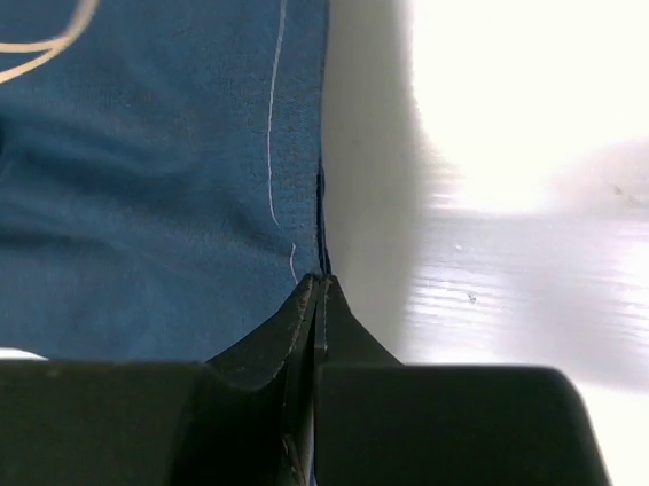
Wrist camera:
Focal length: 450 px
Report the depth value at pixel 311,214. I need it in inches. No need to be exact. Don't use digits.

eight inches

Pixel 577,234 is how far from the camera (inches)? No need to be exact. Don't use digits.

seven inches

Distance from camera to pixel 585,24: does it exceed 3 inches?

yes

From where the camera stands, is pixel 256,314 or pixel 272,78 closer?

pixel 272,78

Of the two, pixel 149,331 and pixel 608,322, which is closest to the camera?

pixel 608,322

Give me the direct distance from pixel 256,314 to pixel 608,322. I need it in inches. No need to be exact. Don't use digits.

six inches

